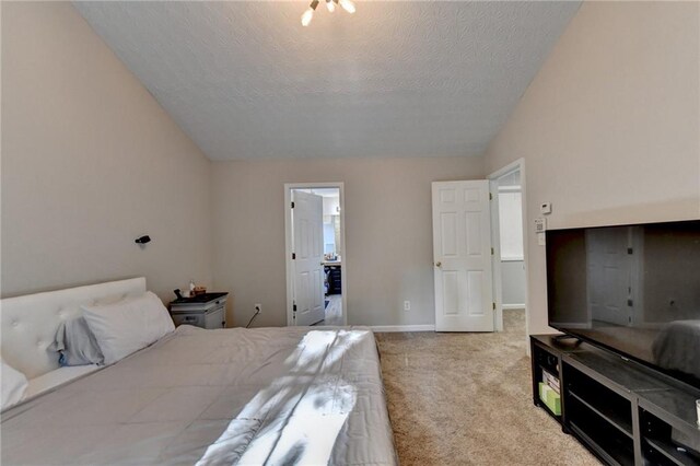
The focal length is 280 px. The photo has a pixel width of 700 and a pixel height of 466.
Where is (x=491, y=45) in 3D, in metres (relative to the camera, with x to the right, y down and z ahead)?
(1.18, -1.56, 2.36)

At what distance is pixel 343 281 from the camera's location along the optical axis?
383 centimetres

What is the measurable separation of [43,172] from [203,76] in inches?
58.1

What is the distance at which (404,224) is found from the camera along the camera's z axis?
3.84m

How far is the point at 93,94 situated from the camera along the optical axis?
219cm

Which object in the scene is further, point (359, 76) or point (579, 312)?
point (359, 76)

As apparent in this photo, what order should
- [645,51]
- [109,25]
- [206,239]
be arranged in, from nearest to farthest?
[645,51] < [109,25] < [206,239]

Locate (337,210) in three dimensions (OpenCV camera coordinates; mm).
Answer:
(-326, -581, 7348)

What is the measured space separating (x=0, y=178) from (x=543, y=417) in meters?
3.61

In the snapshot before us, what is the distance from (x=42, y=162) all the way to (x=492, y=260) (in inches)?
169

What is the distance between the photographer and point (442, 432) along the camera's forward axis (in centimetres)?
178

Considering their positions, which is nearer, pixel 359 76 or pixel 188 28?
pixel 188 28

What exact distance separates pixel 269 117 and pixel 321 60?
3.05ft

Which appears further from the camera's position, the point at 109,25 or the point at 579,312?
the point at 109,25

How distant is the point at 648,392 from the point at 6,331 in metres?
3.20

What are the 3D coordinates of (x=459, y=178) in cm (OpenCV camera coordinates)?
(148, -73, 383)

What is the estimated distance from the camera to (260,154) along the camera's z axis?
12.4ft

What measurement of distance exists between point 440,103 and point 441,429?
2884 millimetres

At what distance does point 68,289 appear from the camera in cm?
184

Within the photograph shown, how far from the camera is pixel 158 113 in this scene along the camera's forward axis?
290 centimetres

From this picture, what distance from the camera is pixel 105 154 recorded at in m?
2.27

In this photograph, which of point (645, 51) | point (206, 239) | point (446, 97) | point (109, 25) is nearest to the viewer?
point (645, 51)

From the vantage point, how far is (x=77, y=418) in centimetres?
115
